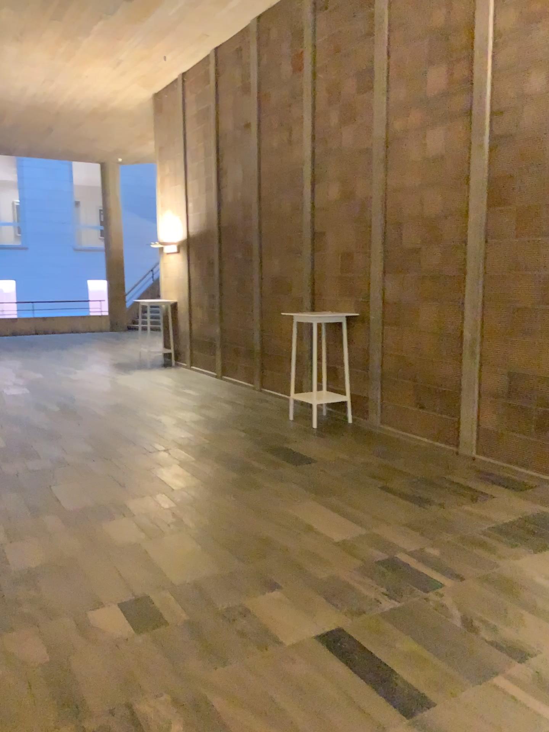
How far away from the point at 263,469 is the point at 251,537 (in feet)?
4.09

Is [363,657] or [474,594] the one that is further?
[474,594]

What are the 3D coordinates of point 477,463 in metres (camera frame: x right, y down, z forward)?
(1.66, 0.86, 4.93)

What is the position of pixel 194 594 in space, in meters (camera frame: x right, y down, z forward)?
(-0.38, 1.15, 2.95)

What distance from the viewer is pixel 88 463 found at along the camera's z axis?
4.92 meters

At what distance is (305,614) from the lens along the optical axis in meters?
2.79

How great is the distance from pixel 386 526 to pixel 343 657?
1.36m

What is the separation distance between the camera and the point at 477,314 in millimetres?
4910

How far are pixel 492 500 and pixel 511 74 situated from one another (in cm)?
315

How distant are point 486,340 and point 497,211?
1.01 metres

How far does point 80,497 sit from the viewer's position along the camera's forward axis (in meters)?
4.23

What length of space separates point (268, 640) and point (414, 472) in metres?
2.47

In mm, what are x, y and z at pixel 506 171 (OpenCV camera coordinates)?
(1769, -1416, 4609)

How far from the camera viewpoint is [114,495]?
428cm

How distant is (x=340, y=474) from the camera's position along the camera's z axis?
15.5ft

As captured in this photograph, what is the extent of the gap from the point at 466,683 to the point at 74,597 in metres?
1.81

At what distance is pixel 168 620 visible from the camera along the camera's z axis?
2736 millimetres

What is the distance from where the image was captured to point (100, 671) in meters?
2.38

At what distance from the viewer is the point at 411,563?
328 centimetres
